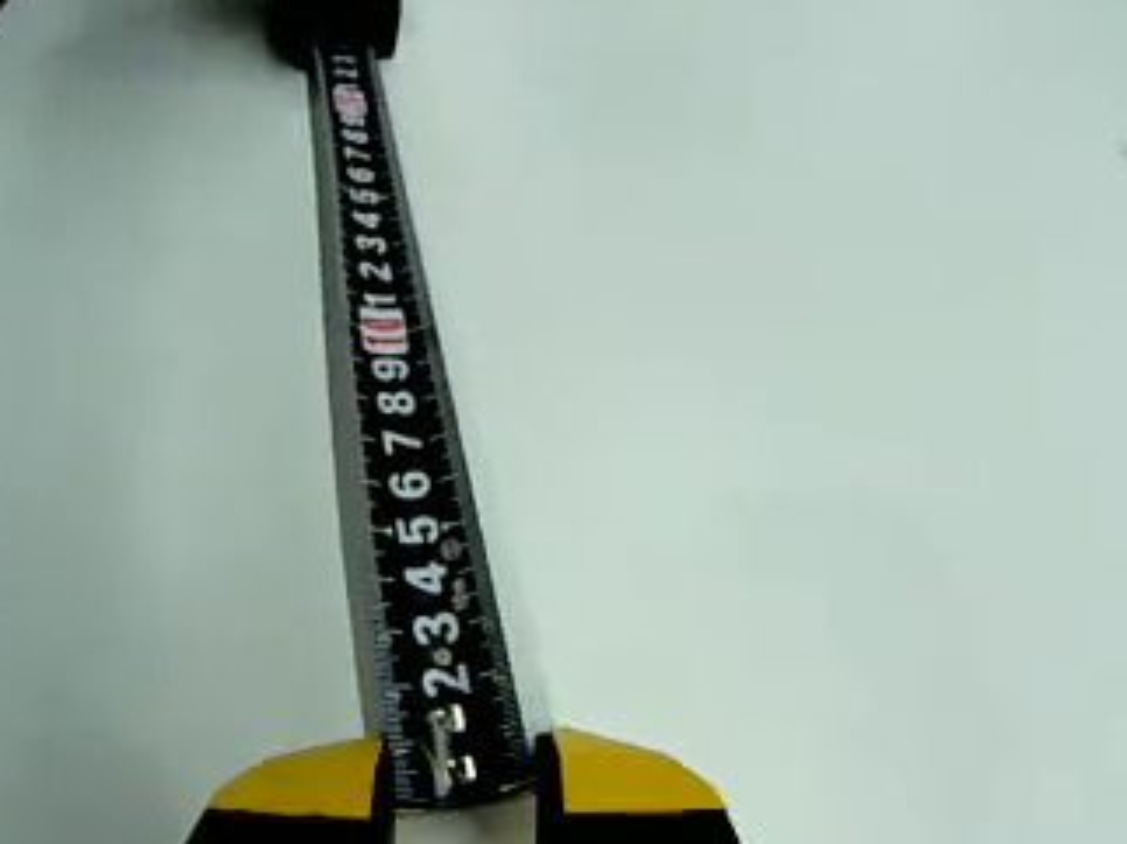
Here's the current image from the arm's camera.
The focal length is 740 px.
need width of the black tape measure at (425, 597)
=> 2.6 centimeters.
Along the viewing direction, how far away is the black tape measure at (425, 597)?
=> 13.6 centimeters.
